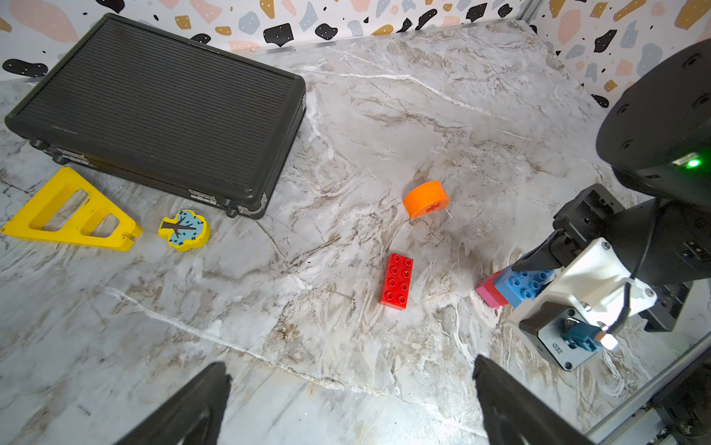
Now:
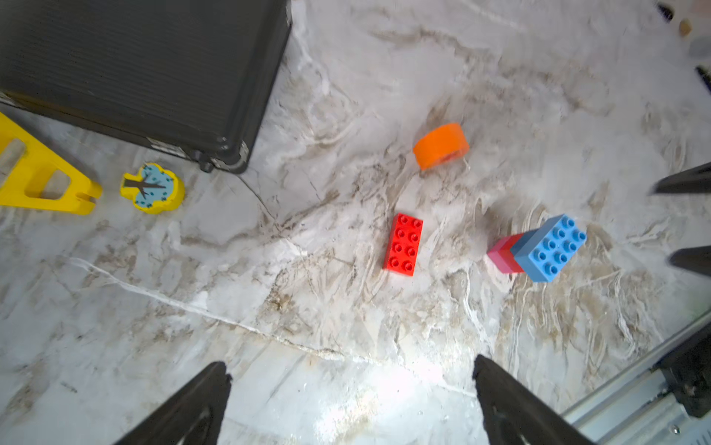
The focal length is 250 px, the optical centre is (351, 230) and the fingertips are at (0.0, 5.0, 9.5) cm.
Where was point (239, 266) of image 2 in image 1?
[251, 298]
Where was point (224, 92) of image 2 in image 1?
[253, 156]
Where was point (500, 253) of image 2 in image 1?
[485, 287]
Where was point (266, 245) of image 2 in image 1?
[276, 279]
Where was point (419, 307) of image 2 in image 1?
[413, 340]
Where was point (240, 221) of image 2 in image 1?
[255, 258]
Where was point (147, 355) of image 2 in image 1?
[161, 380]
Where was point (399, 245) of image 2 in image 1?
[393, 281]
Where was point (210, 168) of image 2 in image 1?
[235, 214]
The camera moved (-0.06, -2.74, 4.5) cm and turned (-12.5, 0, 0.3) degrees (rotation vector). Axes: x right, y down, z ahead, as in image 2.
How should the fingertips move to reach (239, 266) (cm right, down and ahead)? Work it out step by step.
Match in image 1: (251, 298)
Lens distortion: small, but non-square pixels can throw off triangulation
Estimated depth ≈ 27.5 cm
Right of the camera ≈ -12.4 cm
Down from the camera ≈ 3.7 cm
Offset = (right, down, depth) - fingertips = (-12.4, 3.7, 27.5) - (0.0, 5.0, 9.5) = (-12.4, -1.3, 18.0) cm
Would closing now pinch that exact spot? no
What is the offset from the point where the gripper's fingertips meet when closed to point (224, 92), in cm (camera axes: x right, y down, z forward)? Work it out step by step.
Match in image 1: (253, 156)
Lens distortion: small
Without the rotation = (253, 156) rotated by (12.5, 0, -0.3) degrees = (243, 92)
Parallax in x = 243 - 224 = 19 px
Pixels from centre = 243 - 351 = -108 px
Depth = (focal length × move right - pixels from centre × move ahead) / parallax = (250 × (-0.06) - (-108) × 4.5) / 19 = (-15 - (-486)) / 19 = 471 / 19 = 24.8 cm
Right of the camera ≈ -12.7 cm
Down from the camera ≈ -12.9 cm
Offset = (right, down, depth) - fingertips = (-12.7, -12.9, 24.8) - (0.0, 5.0, 9.5) = (-12.7, -17.9, 15.3) cm
Would closing now pinch that exact spot? no
